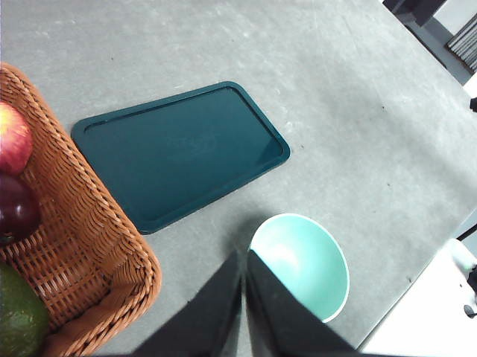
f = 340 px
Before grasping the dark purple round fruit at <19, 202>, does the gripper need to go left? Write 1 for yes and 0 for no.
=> 1
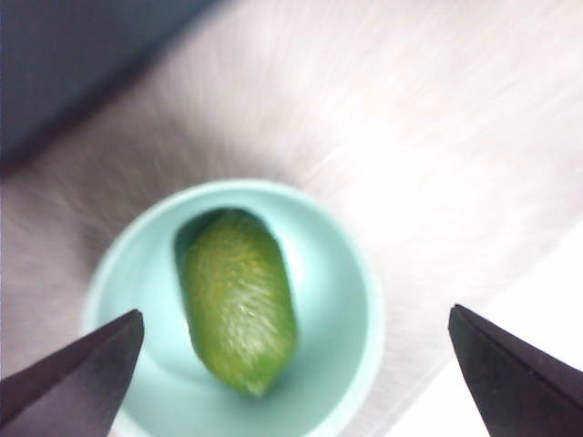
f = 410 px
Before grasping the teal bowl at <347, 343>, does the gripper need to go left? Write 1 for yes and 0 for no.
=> 0
